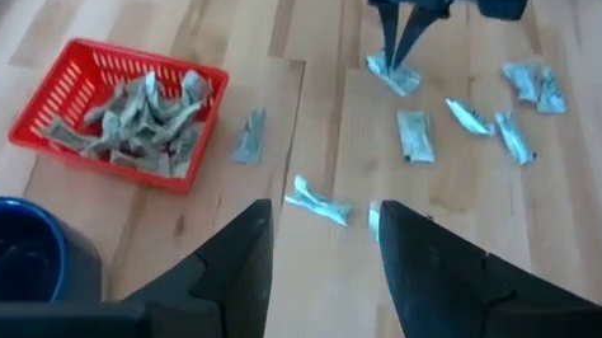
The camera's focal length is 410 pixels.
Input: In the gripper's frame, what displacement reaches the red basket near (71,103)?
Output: It's 21.4 cm to the left, 3.7 cm down and 27.3 cm forward in the gripper's frame.
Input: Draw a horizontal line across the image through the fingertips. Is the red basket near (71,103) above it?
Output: Yes.
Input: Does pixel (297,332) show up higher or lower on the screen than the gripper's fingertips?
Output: In the image, pixel (297,332) appears lower than the gripper's fingertips.
